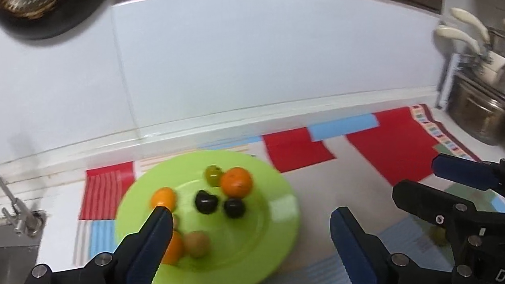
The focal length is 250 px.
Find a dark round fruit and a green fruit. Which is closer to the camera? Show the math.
Dark round fruit: at (206, 203), depth ≈ 27.6 cm
Green fruit: at (213, 172), depth ≈ 31.1 cm
Comparison: 27.6 < 31.1
Answer: dark round fruit
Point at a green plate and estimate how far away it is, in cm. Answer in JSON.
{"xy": [250, 246], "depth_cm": 24.7}
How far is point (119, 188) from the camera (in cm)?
30.7
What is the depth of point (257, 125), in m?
0.387
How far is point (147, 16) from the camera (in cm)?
25.6
